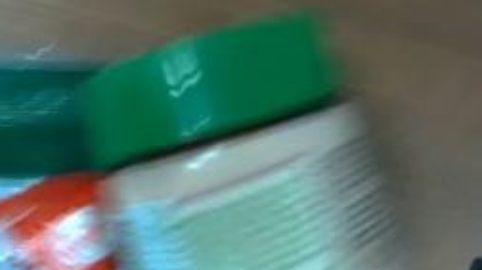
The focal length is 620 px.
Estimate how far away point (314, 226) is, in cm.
14.0
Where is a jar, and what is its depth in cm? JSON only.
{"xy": [249, 202], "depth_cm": 14.0}
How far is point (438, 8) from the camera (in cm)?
21.2
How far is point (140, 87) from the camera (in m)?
0.160
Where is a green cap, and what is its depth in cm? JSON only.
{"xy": [240, 77], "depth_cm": 14.9}
